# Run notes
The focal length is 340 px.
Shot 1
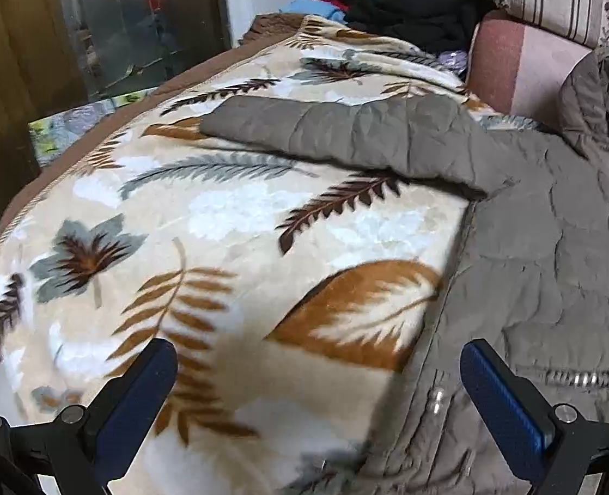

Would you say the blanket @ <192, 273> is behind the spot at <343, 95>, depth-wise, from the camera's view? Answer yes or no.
No.
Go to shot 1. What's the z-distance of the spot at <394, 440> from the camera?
The photo places the spot at <394, 440> at a depth of 179 mm.
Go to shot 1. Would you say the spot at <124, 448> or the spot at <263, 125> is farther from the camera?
Depth comparison of the spot at <124, 448> and the spot at <263, 125>: the farther is the spot at <263, 125>.
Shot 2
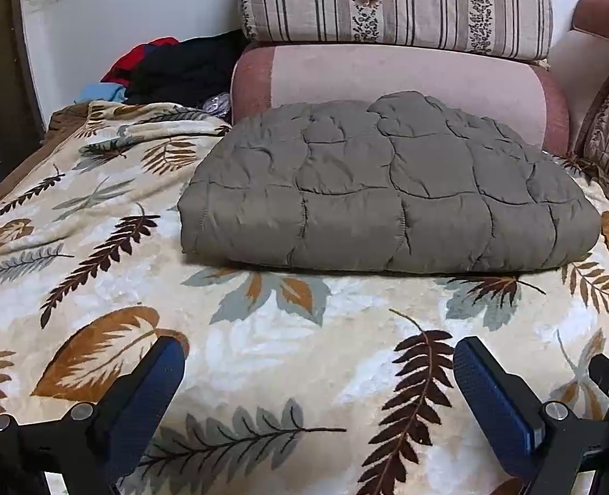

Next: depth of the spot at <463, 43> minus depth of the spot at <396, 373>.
Relative to the camera, the spot at <463, 43> is deeper than the spot at <396, 373> by 327 mm.
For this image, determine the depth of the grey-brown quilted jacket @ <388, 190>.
Measured from the camera, the grey-brown quilted jacket @ <388, 190> is 321 mm away.
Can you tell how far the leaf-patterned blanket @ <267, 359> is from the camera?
Looking through the camera, the leaf-patterned blanket @ <267, 359> is about 281 mm away.
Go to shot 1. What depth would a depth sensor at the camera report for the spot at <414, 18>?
The depth of the spot at <414, 18> is 616 mm.
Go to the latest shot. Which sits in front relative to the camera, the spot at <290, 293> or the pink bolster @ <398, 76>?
When the spot at <290, 293> and the pink bolster @ <398, 76> are compared by distance to the camera, the closer is the spot at <290, 293>.
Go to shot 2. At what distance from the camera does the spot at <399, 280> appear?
From the lens, the spot at <399, 280> is about 355 mm away.
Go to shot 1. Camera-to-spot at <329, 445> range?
The depth of the spot at <329, 445> is 200 mm.
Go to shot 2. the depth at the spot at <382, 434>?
The range from the camera to the spot at <382, 434> is 221 mm.
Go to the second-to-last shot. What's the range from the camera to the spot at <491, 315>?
The distance from the camera to the spot at <491, 315> is 229 mm.
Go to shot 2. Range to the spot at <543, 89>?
The depth of the spot at <543, 89> is 578 mm.
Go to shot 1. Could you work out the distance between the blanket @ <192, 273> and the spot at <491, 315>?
Going straight from the blanket @ <192, 273> to the spot at <491, 315> covers 259 mm.
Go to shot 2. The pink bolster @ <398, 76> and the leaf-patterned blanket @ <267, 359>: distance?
The straight-line distance between the pink bolster @ <398, 76> and the leaf-patterned blanket @ <267, 359> is 600 mm.
